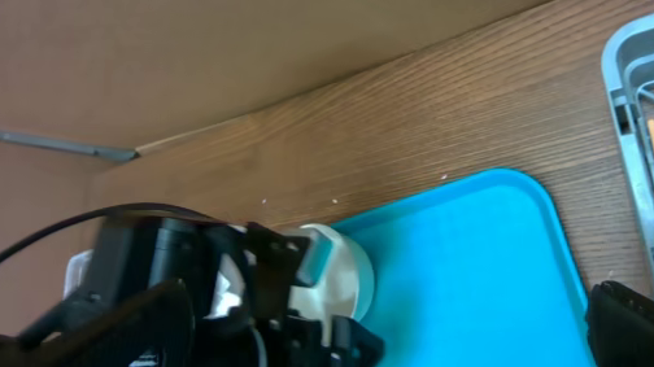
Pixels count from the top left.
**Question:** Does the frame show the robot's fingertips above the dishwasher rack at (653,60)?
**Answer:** No.

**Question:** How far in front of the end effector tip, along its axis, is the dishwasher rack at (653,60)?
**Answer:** 21.6 centimetres more.

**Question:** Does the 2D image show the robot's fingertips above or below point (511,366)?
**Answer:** The robot's fingertips appear above point (511,366) in the 2D image.

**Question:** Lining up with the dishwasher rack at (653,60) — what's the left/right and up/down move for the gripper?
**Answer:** Slide 18.0 centimetres to the right and 0.7 centimetres up.

